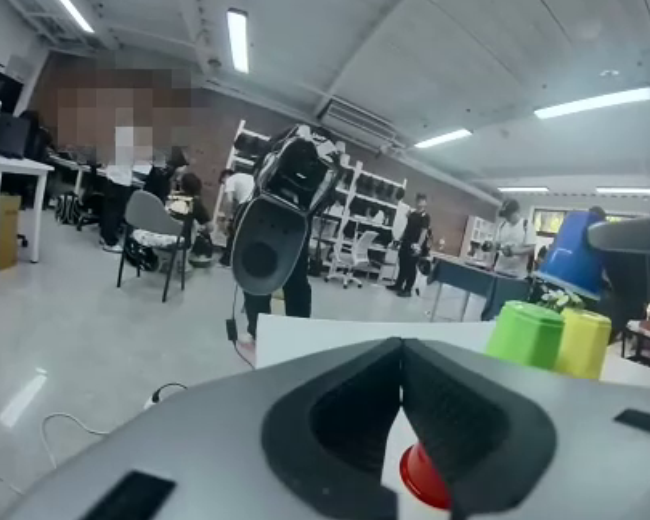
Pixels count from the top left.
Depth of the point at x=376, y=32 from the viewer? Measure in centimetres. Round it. 166 centimetres
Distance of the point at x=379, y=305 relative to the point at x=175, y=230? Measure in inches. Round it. 92 inches
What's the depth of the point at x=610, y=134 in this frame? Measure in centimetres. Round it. 139 centimetres
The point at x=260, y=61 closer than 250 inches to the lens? Yes
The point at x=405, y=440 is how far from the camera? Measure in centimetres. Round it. 20 centimetres
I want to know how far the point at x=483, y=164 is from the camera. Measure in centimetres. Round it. 394 centimetres
